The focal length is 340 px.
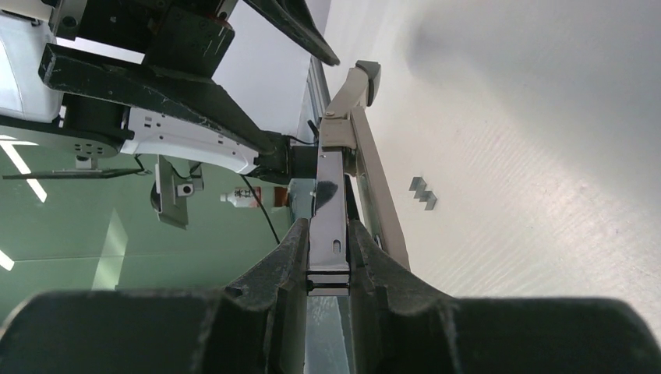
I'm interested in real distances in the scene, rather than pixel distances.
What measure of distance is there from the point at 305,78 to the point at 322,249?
79.3 centimetres

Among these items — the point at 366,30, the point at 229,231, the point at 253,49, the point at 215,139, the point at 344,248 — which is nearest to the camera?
the point at 344,248

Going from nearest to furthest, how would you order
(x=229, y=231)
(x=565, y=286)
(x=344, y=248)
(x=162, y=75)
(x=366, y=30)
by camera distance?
(x=344, y=248), (x=565, y=286), (x=162, y=75), (x=366, y=30), (x=229, y=231)

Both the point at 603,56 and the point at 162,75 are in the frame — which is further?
the point at 162,75

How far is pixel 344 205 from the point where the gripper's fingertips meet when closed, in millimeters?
11

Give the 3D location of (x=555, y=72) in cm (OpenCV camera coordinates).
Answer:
(12.1, -6.3, 18.1)

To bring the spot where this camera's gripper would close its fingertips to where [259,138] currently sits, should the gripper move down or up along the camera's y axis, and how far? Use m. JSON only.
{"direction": "up", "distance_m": 0.049}

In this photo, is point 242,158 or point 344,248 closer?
point 344,248

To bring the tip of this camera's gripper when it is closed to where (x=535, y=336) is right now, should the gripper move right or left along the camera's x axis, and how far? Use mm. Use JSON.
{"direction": "right", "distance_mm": 21}

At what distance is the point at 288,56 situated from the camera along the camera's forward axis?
79.6cm

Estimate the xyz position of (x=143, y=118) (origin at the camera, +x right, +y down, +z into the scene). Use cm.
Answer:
(-25.6, -9.2, 44.8)

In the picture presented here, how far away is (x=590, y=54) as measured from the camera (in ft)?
0.535

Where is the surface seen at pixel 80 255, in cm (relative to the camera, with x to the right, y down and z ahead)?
(-110.2, 29.9, 144.4)

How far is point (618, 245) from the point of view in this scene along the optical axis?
5.91 inches

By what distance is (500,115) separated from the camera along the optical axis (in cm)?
22.0

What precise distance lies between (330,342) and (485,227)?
0.458 metres

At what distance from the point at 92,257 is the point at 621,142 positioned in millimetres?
1798

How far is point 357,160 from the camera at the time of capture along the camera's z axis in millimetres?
194

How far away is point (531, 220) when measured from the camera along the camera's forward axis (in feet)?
0.642

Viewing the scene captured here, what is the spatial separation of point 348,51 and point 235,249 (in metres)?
1.282

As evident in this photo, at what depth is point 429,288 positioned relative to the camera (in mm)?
77

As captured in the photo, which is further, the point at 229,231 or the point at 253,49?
the point at 229,231

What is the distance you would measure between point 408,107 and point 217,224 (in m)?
1.364

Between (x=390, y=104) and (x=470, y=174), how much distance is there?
6.45 inches

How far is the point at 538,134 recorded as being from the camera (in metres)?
0.192

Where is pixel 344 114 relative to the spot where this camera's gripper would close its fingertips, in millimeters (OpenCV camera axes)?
(10, -70, 96)

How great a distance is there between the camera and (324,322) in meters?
0.641
